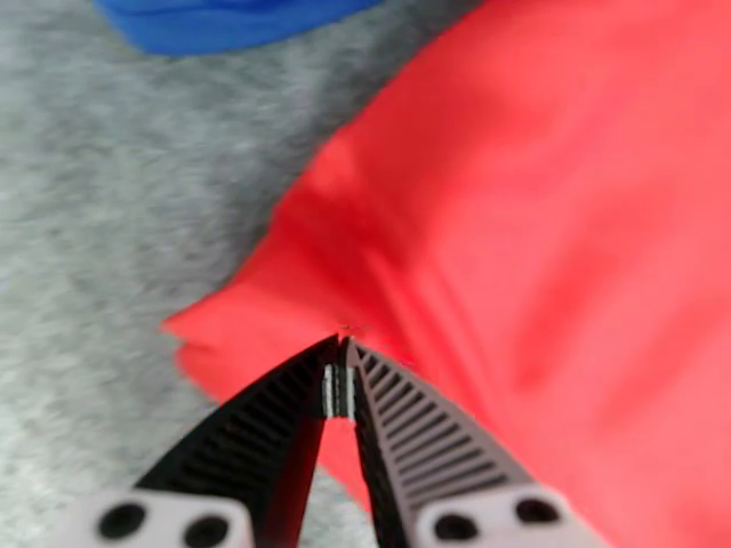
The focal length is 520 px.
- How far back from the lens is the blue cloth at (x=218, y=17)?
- 112 mm.
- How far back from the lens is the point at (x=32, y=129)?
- 123 mm.
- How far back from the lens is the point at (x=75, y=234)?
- 134 mm.
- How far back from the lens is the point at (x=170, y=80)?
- 120 mm.
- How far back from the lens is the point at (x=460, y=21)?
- 117 mm.
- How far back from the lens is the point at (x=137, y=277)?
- 139 mm.
